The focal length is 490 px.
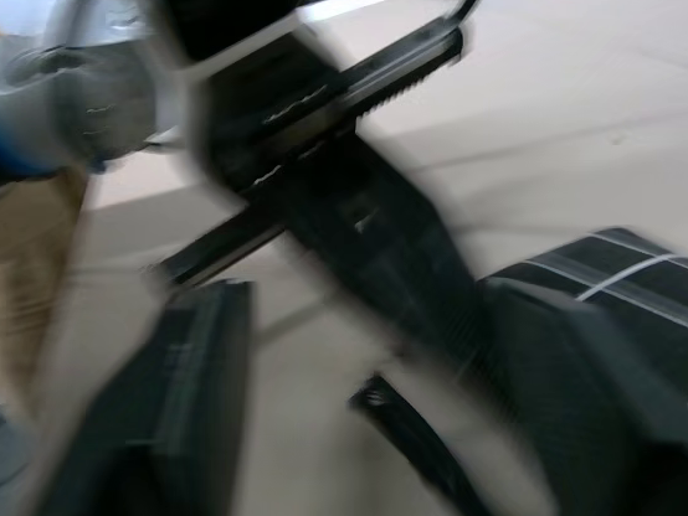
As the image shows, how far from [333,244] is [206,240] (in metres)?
0.046

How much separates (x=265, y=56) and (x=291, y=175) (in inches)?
1.33

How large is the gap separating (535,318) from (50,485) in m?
0.075

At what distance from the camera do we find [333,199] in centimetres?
12.7

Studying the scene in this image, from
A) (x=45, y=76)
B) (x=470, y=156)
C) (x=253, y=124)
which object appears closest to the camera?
(x=253, y=124)

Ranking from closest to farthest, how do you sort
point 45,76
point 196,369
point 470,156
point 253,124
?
1. point 196,369
2. point 253,124
3. point 45,76
4. point 470,156

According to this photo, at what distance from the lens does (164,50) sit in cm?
12.0

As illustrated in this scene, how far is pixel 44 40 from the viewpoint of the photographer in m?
0.177

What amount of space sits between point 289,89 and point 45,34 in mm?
120

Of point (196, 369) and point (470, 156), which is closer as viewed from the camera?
point (196, 369)

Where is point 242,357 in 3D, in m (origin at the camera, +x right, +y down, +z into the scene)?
(-0.018, 0.018, 0.087)

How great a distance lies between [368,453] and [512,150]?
0.180 meters

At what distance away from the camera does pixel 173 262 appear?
0.468ft

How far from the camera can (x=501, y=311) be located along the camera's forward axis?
0.096m

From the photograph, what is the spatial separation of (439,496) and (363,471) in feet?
0.077

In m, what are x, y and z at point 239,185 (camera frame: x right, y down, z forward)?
(-0.028, -0.019, 0.129)

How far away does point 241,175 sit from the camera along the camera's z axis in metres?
0.127

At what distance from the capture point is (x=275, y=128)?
0.122 metres

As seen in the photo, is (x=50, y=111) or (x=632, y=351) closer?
(x=632, y=351)

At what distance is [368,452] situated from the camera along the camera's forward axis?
153 mm

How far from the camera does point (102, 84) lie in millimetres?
184

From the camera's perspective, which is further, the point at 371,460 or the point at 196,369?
the point at 371,460

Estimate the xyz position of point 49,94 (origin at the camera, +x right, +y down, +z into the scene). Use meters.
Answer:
(-0.115, -0.064, 0.182)
